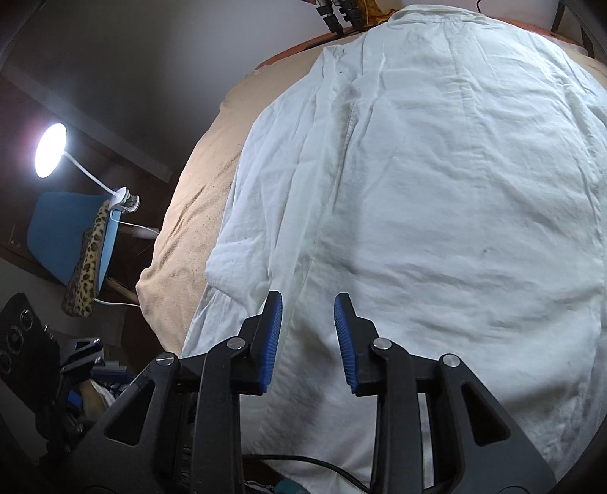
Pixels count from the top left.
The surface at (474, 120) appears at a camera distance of 13cm.
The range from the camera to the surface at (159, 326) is 28cm.
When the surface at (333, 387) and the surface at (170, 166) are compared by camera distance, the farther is the surface at (170, 166).
